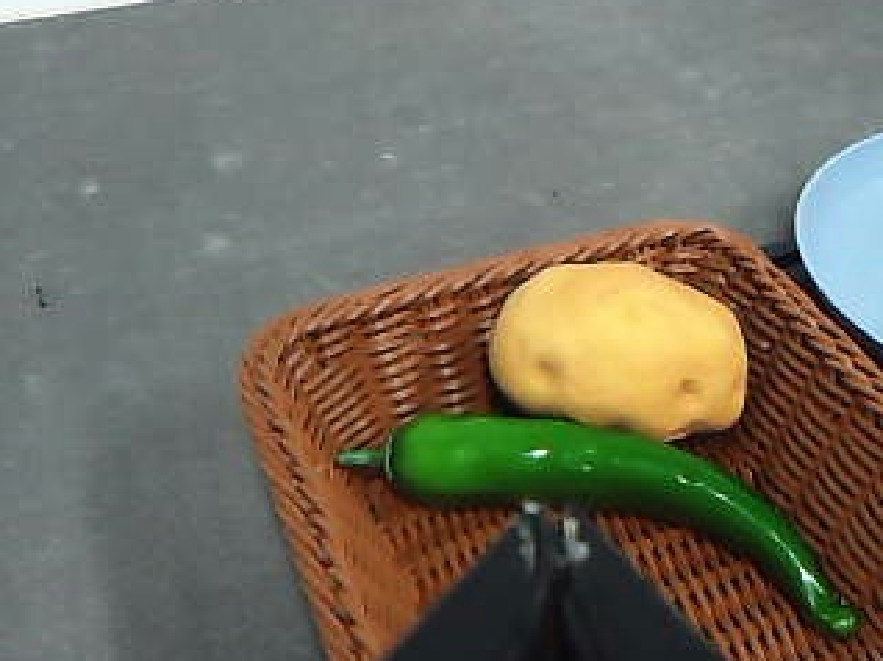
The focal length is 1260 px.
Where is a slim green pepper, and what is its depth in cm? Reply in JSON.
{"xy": [440, 459], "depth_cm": 42.1}
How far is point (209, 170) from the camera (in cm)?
62.8
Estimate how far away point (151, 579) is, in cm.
42.9
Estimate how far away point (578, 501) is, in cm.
42.2
